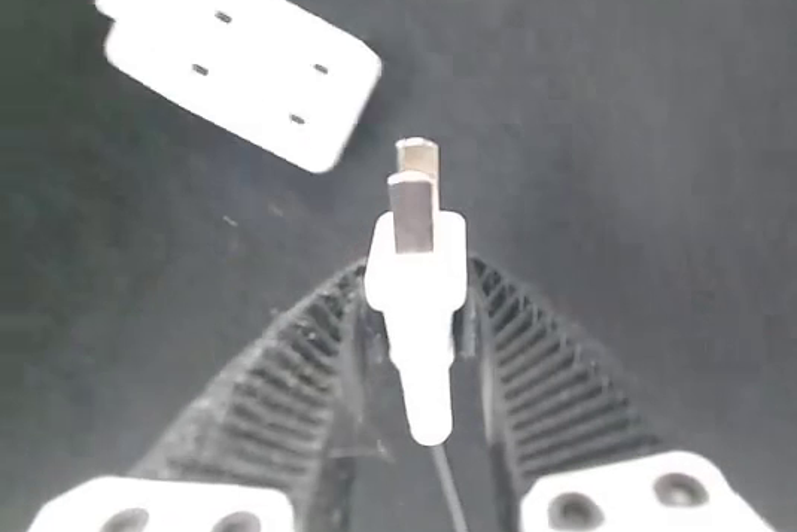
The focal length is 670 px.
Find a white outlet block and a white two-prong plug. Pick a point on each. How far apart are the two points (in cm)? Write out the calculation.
White outlet block: at (240, 75), depth ≈ 14.3 cm
White two-prong plug: at (419, 263), depth ≈ 11.3 cm
Difference in the image plane ≈ 5.4 cm
Depth difference = 14.3 − 11.3 = 3.0 cm
Total distance = √(difference in the image plane² + depth difference²) = √(5.4² + 3.0²) = 6.2 cm
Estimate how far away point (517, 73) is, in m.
0.167
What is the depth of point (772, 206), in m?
0.182
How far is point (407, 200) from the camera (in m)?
0.111
